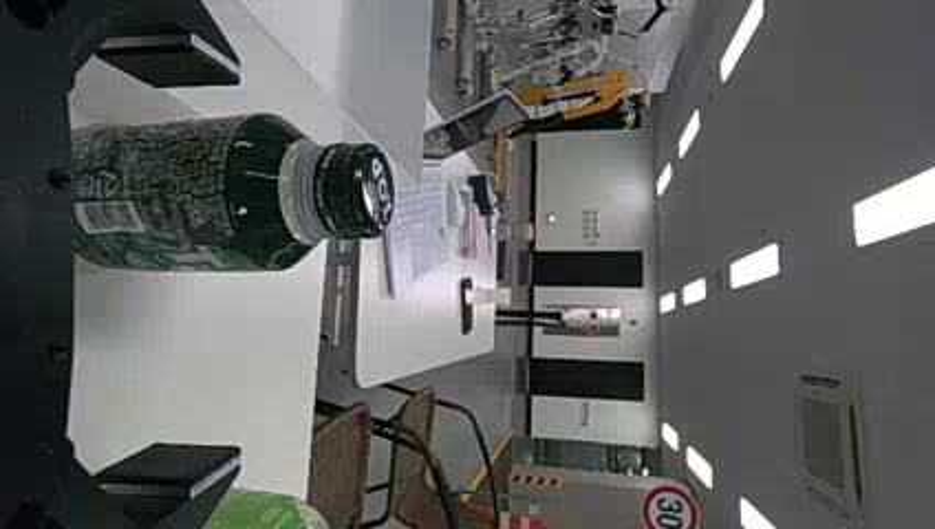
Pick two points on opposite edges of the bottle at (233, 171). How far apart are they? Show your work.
Physical size ≈ 5.9 cm
Edge pixels: (233, 117), (233, 270)
Apparent size = 270 − 117 = 153 px
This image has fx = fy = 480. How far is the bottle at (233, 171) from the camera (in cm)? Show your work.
Depth = focal length × physical size / apparent size = 480 × 5.9 / 153 = 18.5 cm
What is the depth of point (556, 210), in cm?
751.3
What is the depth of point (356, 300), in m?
0.710
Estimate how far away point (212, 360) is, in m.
0.286
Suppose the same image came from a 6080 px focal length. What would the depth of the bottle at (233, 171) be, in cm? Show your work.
Depth = focal length × physical size / apparent size = 6080 × 5.9 / 153 = 234.5 cm
